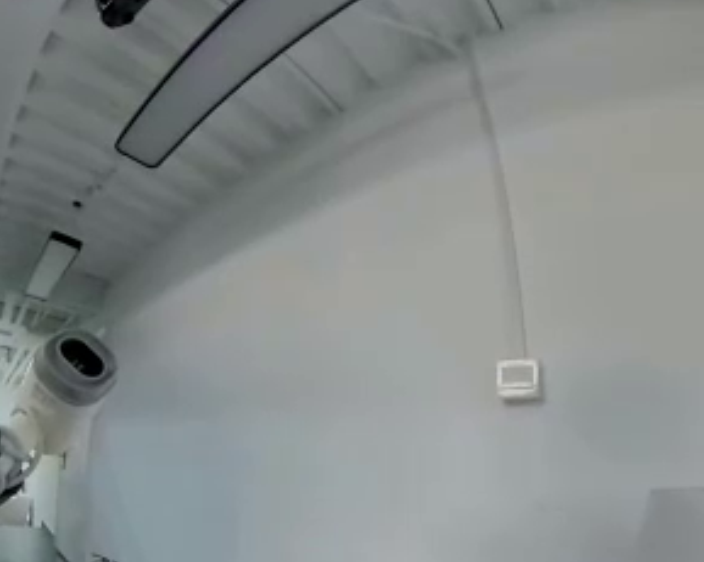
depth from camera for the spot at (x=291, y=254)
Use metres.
It's about 1.690 m away.

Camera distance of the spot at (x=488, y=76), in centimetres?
136.8 cm from the camera.

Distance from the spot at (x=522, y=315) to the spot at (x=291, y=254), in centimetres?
They're about 108.2 cm apart.

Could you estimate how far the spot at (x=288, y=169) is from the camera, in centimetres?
The depth is 208.7 cm.

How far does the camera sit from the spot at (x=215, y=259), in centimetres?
That's 227.5 cm.

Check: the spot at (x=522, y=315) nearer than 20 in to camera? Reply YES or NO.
NO.

